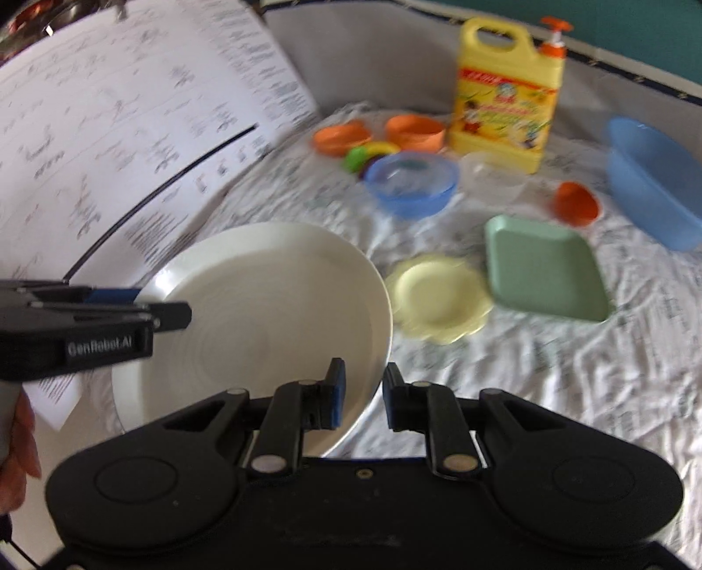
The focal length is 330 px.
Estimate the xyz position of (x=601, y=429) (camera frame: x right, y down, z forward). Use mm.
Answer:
(200, 117, 201)

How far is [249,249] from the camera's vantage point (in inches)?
8.13

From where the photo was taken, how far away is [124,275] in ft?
1.130

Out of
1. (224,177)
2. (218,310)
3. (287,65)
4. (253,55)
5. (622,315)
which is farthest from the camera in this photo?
(287,65)

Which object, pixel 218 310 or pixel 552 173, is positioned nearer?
pixel 218 310

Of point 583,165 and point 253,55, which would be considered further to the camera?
point 253,55

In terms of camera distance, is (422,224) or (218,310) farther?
(422,224)

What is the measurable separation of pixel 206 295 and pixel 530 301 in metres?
0.280

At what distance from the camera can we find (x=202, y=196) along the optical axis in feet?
1.423

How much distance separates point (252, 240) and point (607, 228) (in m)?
0.439

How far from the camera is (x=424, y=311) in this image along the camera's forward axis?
0.284 meters

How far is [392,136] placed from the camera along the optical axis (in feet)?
1.489

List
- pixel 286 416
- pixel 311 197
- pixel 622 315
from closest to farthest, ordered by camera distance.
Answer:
pixel 286 416 < pixel 622 315 < pixel 311 197

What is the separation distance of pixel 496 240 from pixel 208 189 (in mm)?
409

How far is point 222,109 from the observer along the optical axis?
18.43 inches

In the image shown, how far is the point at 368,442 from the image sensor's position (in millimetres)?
215

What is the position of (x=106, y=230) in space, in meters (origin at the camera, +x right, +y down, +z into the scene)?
(-0.341, -0.078, 0.330)

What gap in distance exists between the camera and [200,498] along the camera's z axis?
4.2 centimetres

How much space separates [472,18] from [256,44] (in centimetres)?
46.9

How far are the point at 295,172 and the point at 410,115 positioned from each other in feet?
0.722

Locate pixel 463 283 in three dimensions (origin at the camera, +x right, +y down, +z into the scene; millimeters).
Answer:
(94, -5, 297)

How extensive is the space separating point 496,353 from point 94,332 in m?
0.274

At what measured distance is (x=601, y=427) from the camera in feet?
0.663
